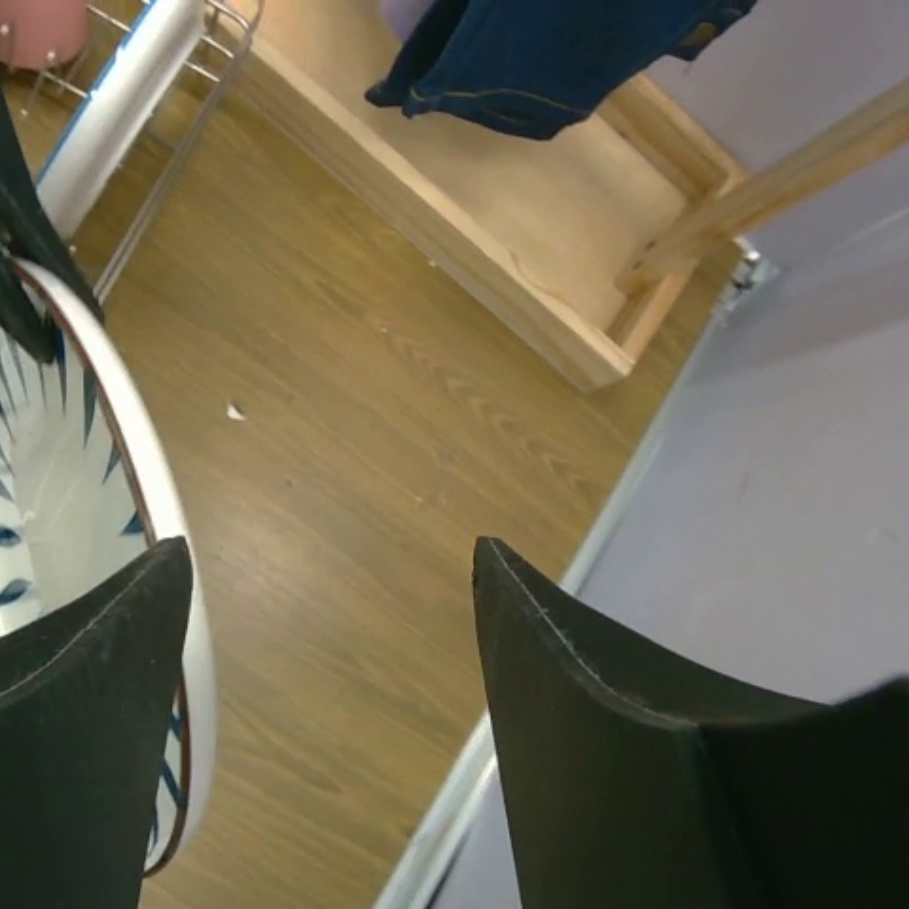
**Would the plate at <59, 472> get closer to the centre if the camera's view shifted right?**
no

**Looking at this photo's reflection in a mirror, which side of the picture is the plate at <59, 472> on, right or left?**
right

